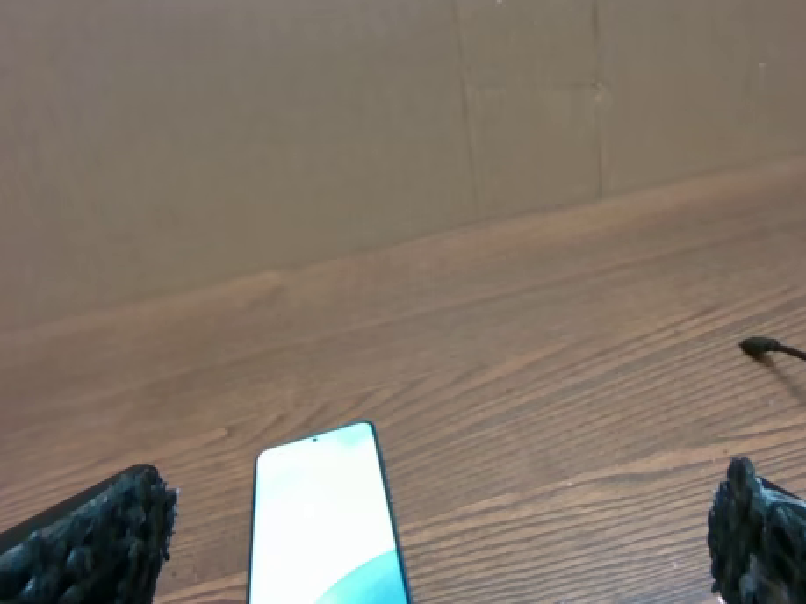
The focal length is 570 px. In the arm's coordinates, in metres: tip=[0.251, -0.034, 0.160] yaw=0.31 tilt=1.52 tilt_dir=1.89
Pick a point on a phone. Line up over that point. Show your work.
Phone: at (327, 555)
Where the gripper would land: below the image
Error right in the image ~ -0.082 m
Error up in the image ~ 0.117 m
Image right, in the arm's axes = (cos(yaw), sin(yaw)) = (cos(0.31), sin(0.31)) = (0.952, 0.305)
Image up, in the arm's axes = (-sin(yaw), cos(yaw)) = (-0.305, 0.952)
Move = error right * image right + error up * image up = -0.082 * (0.952, 0.305) + 0.117 * (-0.305, 0.952) = (-0.114, 0.086) m
Target = tip + move = (0.251, -0.034) + (-0.114, 0.086) = (0.137, 0.052) m
Length of the move = sqrt((-0.114)**2 + 0.086**2) = 0.143 m
Lined up already (within 0.02 m)? 0.143 >= 0.02, so no
